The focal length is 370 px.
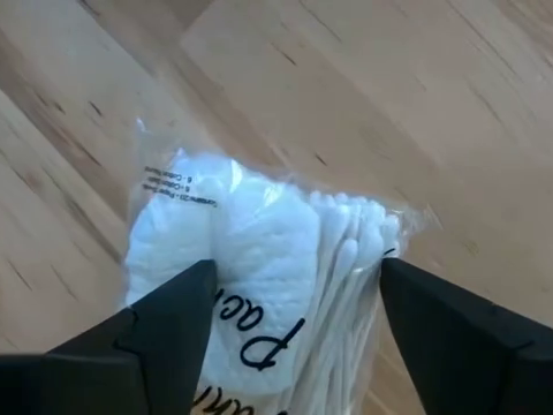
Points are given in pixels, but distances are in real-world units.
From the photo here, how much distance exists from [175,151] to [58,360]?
0.10 metres

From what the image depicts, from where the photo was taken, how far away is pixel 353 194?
0.12 meters

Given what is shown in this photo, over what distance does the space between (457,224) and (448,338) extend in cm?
5.1

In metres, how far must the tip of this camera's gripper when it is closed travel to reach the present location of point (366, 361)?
0.04

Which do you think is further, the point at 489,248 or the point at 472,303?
the point at 489,248

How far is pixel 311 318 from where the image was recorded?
10.1 centimetres

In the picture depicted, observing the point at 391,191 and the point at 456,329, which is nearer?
the point at 456,329

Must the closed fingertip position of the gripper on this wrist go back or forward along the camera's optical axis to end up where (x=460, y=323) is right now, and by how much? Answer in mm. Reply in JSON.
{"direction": "back", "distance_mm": 39}

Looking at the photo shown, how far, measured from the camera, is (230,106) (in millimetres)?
124

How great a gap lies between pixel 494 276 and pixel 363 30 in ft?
0.28

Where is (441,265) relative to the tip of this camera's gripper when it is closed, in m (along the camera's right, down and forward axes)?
(0.043, 0.000, 0.007)

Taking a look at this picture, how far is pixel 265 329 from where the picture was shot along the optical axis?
9.9 cm

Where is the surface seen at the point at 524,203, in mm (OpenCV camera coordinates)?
(74, -1, 112)

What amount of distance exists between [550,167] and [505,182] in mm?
13

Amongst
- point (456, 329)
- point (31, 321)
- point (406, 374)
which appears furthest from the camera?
point (31, 321)

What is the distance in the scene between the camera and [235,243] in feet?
0.33

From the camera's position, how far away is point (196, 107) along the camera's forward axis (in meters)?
0.13

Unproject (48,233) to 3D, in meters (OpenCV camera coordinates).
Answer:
(-0.085, 0.010, 0.137)

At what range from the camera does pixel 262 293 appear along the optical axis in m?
0.10

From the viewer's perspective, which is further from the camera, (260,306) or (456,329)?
(260,306)

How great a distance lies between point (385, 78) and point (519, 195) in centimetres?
5.3

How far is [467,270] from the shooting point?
115mm

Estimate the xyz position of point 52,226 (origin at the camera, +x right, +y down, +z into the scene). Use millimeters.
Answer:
(-84, 7, 137)

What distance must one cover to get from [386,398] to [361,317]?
3.6cm

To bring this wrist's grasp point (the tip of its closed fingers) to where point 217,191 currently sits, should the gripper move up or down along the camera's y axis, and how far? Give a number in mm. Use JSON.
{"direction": "up", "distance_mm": 23}

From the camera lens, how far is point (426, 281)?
87 mm

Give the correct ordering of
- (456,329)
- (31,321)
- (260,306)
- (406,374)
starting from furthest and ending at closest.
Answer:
(31,321) > (406,374) > (260,306) > (456,329)
